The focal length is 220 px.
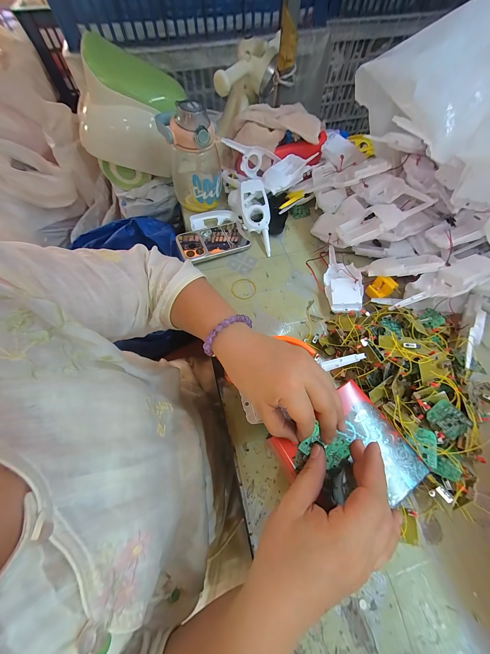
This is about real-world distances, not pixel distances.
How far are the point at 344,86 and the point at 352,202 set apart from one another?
88.8 cm

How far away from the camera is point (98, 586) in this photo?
157 millimetres

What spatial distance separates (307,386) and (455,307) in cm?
37.5

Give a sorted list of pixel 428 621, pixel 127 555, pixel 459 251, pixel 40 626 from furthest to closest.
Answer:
1. pixel 459 251
2. pixel 428 621
3. pixel 127 555
4. pixel 40 626

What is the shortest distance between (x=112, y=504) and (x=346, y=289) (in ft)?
1.357

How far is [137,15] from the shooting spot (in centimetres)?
61.2

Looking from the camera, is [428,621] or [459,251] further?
[459,251]

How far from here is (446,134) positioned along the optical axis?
0.260m

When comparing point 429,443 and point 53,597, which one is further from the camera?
point 429,443

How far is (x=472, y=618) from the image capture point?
0.230 metres

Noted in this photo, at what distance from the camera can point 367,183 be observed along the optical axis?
17.07 inches

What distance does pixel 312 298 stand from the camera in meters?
0.420

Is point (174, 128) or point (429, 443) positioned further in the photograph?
point (174, 128)

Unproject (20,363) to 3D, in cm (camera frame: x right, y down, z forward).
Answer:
(-16.7, 2.7, 16.3)

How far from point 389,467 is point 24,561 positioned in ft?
0.937

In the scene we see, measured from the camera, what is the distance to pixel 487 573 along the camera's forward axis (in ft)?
0.811

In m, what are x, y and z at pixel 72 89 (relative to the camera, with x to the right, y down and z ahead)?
(-0.888, -1.222, 1.130)

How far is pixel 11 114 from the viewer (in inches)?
36.57

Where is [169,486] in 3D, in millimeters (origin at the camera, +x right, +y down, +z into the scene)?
(-84, 179, 246)

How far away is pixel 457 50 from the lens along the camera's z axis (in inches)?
10.38

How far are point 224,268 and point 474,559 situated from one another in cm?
53.6

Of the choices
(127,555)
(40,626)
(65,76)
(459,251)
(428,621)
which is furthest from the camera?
(65,76)

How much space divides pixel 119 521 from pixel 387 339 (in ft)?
1.181
